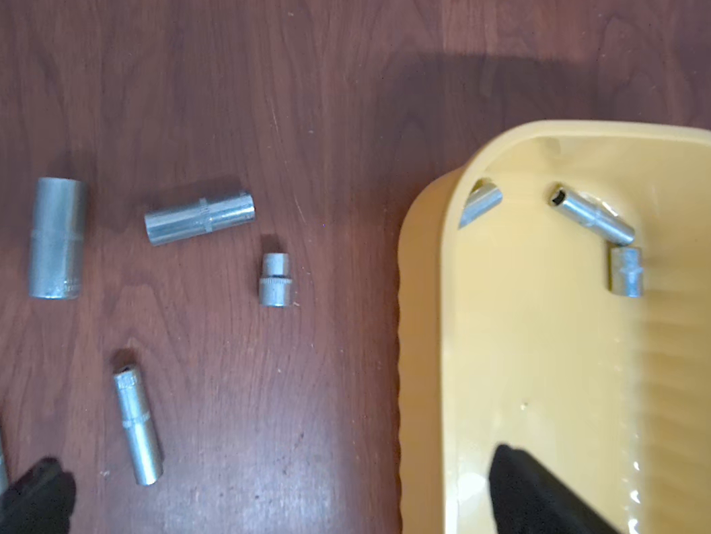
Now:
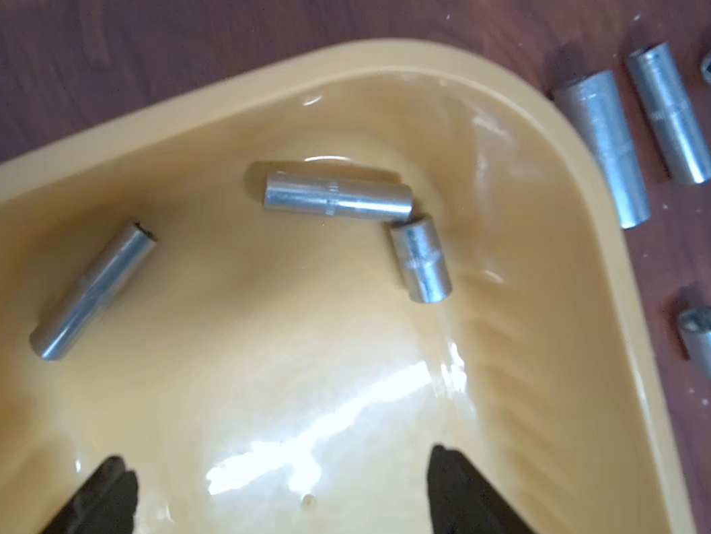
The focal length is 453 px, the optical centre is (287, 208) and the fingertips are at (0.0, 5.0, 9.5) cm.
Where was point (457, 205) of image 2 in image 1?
[658, 246]
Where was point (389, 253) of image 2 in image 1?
[606, 261]
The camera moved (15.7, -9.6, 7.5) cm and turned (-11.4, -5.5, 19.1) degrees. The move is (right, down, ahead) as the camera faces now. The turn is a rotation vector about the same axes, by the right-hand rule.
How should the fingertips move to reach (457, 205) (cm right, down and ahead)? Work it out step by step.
In image 1: (658, 246)
Lens distortion: small
With the camera's turn undone = (658, 246) rotated by (11.4, 5.5, -19.1) degrees = (726, 9)
Parallax in x = 726 - 457 = 269 px
Pixels from centre = 726 - 287 = 439 px
Depth = (focal length · move right - pixels from centre · move ahead) / parallax = (453 · 15.7 - 439 · 7.5) / 269 = (7112.1 - 3292.5) / 269 = 3819.6 / 269 = 14.2 cm
Right of the camera = (x - centre x) · depth / focal length = (457 - 287) · 14.2 / 453 = 5.3 cm
Down from the camera = (y - centre y) · depth / focal length = (205 - 208) · 14.2 / 453 = -0.1 cm
Offset = (right, down, depth) - fingertips = (5.3, -0.1, 14.2) - (0.0, 5.0, 9.5) = (5.3, -5.1, 4.7) cm
Between the fingers? no
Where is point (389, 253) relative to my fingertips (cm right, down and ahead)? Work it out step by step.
In image 1: (606, 261)
Lens distortion: small
With the camera's turn undone = (606, 261) rotated by (11.4, 5.5, -19.1) degrees = (667, 47)
Parallax in x = 667 - 389 = 278 px
Pixels from centre = 667 - 287 = 380 px
Depth = (focal length · move right - pixels from centre · move ahead) / parallax = (453 · 15.7 - 380 · 7.5) / 278 = (7112.1 - 2850) / 278 = 4262.1 / 278 = 15.3 cm
Right of the camera = (x - centre x) · depth / focal length = (389 - 287) · 15.3 / 453 = 3.4 cm
Down from the camera = (y - centre y) · depth / focal length = (253 - 208) · 15.3 / 453 = 1.5 cm
Offset = (right, down, depth) - fingertips = (3.4, 1.5, 15.3) - (0.0, 5.0, 9.5) = (3.4, -3.5, 5.8) cm
Between the fingers? no
